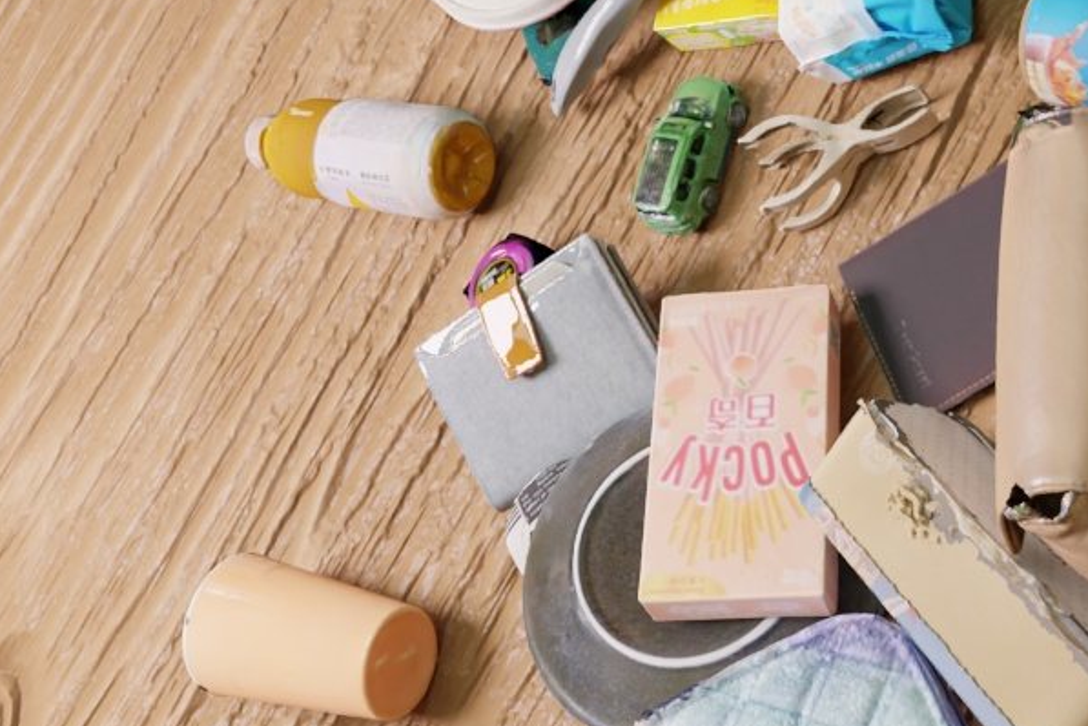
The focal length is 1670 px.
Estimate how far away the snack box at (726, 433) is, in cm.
77.2
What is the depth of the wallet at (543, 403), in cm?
87.7
